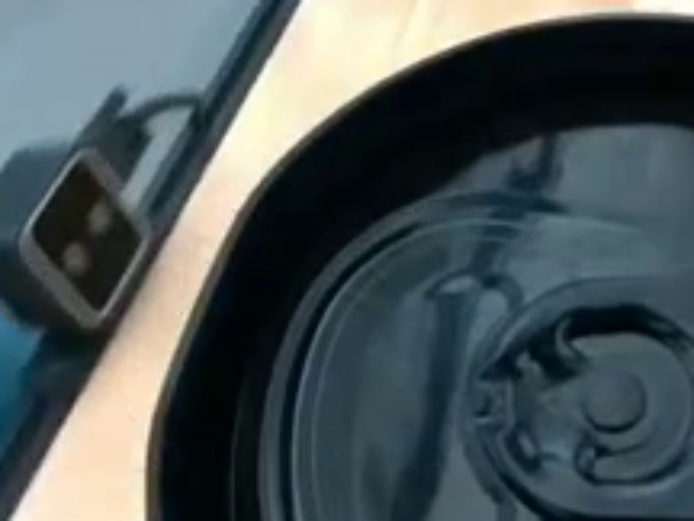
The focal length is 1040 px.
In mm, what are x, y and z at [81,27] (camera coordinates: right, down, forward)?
(-520, -471, 2242)

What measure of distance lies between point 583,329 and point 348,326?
0.055 feet

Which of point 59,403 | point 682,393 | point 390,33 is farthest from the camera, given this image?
point 390,33

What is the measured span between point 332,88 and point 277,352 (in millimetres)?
354

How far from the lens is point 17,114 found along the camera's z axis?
82.35 inches

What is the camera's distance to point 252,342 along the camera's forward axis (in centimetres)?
7.5

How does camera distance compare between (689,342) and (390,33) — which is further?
(390,33)

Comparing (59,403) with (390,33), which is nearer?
(59,403)

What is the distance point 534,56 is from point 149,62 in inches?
81.90

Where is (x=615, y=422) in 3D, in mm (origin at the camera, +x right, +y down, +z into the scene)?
(18, 11, 67)

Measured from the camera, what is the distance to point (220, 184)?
15.77 inches

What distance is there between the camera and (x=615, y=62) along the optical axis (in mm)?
74

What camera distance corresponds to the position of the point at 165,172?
15.71 inches

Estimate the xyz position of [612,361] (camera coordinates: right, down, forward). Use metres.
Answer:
(0.018, 0.007, 0.069)

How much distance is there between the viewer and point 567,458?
0.067m

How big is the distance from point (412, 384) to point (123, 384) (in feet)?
0.932

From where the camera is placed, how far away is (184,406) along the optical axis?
0.240 ft

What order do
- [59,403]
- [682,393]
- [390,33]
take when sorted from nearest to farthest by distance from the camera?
[682,393] < [59,403] < [390,33]

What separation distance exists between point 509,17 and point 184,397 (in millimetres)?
372

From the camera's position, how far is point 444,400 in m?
0.071

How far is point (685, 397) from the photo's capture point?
67mm

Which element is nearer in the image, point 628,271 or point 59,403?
point 628,271

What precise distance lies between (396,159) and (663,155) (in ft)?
0.064
